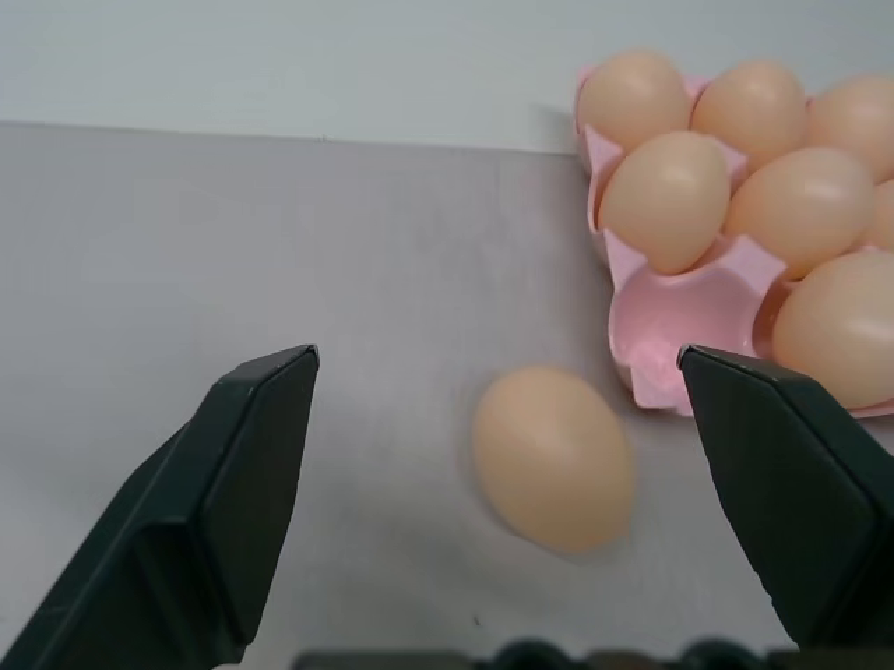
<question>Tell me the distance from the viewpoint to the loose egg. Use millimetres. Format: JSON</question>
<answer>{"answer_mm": 138}</answer>
